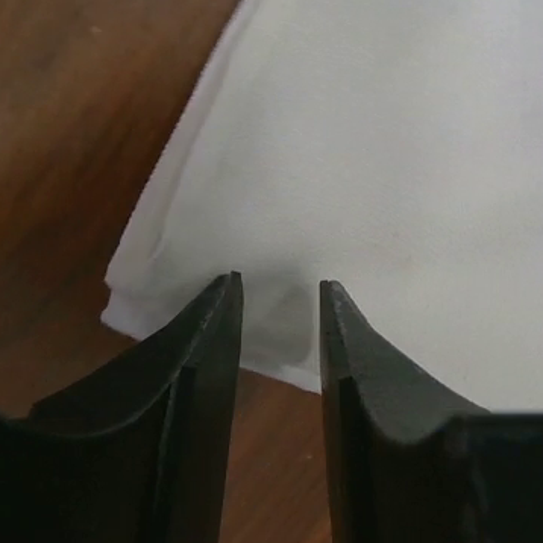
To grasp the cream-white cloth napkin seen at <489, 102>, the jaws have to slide right.
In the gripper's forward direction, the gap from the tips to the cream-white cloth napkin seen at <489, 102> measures 0.051 m.
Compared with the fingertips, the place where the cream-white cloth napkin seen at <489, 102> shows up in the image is higher.
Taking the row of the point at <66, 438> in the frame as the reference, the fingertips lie above it.
